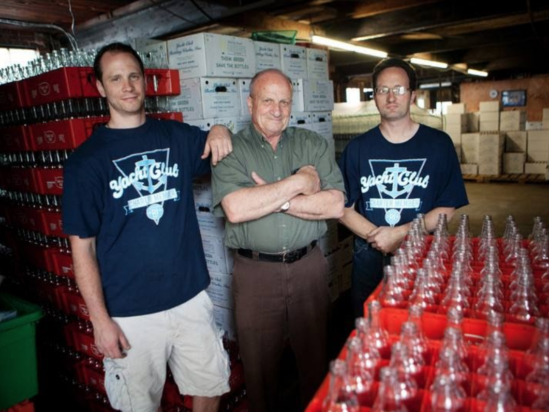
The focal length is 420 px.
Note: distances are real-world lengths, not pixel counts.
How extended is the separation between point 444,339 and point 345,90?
1252 centimetres

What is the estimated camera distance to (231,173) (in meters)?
2.21

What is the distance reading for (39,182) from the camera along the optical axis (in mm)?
2837

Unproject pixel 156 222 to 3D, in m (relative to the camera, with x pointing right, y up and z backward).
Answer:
(-0.60, -0.08, -2.13)

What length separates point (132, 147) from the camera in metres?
2.11

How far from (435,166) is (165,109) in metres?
1.93

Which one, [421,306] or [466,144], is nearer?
[421,306]

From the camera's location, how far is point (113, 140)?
208 cm

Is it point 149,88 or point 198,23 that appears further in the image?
point 198,23

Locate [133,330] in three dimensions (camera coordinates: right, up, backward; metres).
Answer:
(-0.71, -0.63, -2.13)

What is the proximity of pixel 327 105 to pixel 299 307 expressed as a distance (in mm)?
2328

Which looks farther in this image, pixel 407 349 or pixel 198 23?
pixel 198 23

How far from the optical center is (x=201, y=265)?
2.34 meters

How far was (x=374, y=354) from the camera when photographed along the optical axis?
1.18 meters

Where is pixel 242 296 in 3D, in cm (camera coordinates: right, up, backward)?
(-18, -51, -237)

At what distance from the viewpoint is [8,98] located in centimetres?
305

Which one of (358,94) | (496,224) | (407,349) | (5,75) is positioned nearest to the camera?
(407,349)

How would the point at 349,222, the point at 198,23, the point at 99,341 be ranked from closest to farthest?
the point at 99,341, the point at 349,222, the point at 198,23

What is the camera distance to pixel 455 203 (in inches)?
97.8

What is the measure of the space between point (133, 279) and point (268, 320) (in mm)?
775

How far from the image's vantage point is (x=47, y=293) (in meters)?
3.22

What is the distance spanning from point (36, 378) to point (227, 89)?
7.33ft

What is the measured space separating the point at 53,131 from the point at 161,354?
4.96 ft
